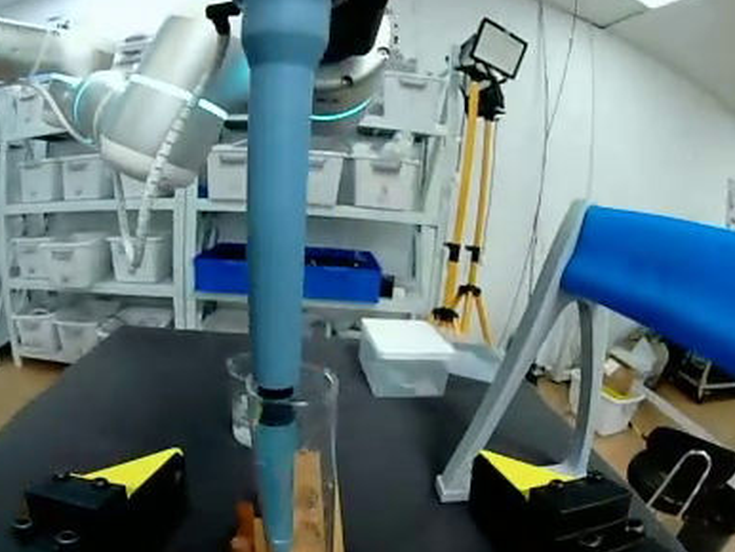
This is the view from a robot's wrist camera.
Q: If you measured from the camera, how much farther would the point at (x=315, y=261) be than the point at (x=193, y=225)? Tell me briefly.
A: About 45 centimeters further away.
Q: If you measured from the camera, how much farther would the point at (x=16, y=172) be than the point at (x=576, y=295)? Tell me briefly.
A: About 144 centimeters further away.
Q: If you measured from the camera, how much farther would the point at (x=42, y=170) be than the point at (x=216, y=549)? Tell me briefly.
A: About 132 centimeters further away.
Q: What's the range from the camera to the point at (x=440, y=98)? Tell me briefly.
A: 173 centimeters or so.
